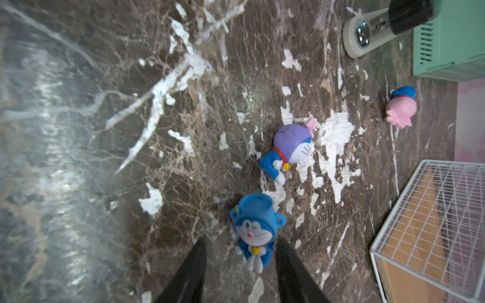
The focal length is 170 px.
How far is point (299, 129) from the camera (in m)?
0.118
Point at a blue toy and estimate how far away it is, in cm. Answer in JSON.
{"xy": [256, 222], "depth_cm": 10.3}
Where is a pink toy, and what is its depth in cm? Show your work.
Position in the image: (401, 107)
Opposite edges: (401, 87), (401, 128)
Apparent size = 128 - 87 = 41 px
Actual size ≈ 5.1 cm
Depth = focal length × actual size / apparent size = 170 × 5.1 / 41 = 21.1 cm
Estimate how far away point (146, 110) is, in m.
0.096
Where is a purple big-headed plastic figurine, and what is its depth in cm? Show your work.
Position in the image: (292, 150)
Opposite edges: (266, 172), (315, 122)
Apparent size = √((315 - 266)² + (172 - 122)²) = 70 px
Actual size ≈ 4.9 cm
Depth = focal length × actual size / apparent size = 170 × 4.9 / 70 = 11.9 cm
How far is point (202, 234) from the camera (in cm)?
11.5
